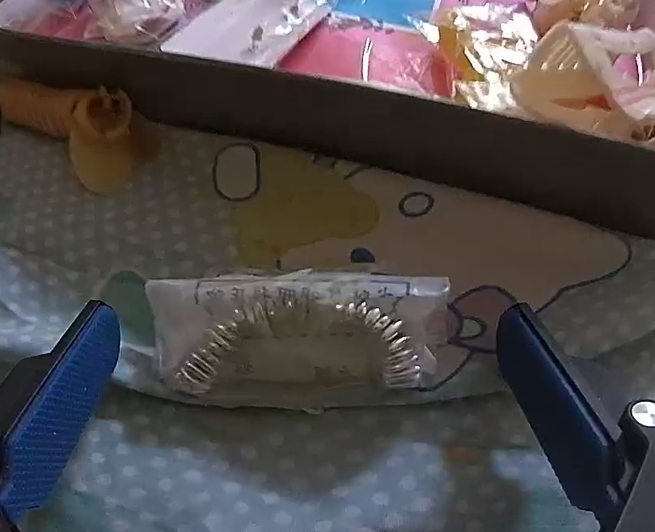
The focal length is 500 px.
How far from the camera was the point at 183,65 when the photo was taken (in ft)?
0.414

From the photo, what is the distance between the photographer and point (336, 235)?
138mm

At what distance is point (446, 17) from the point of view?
0.162 metres

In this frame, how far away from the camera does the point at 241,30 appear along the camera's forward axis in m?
0.163

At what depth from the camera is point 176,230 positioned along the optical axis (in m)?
0.141

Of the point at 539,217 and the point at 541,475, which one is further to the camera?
the point at 539,217

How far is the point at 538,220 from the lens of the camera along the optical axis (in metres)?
0.132

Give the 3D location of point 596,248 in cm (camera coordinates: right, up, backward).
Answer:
(7.7, 0.2, -12.8)

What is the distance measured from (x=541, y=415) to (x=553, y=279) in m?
0.049

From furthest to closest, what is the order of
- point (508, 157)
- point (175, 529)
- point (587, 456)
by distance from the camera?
point (508, 157)
point (175, 529)
point (587, 456)

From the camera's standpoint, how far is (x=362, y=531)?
0.100m

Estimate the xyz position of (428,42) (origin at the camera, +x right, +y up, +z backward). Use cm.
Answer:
(4.0, 8.4, -17.4)

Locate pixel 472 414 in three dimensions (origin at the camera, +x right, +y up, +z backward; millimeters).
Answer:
(35, -37, -113)

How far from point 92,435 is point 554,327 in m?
0.120

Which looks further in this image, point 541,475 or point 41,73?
point 41,73

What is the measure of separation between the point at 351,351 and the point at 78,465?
74 millimetres

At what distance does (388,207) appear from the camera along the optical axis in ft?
0.450

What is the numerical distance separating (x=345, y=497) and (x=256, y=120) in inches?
4.11

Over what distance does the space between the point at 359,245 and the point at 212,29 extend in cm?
9.8

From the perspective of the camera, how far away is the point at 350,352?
10.5 cm

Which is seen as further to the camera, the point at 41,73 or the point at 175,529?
the point at 41,73

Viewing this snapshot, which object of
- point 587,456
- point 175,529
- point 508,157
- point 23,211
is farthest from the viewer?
point 23,211

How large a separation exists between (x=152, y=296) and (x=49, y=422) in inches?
1.73
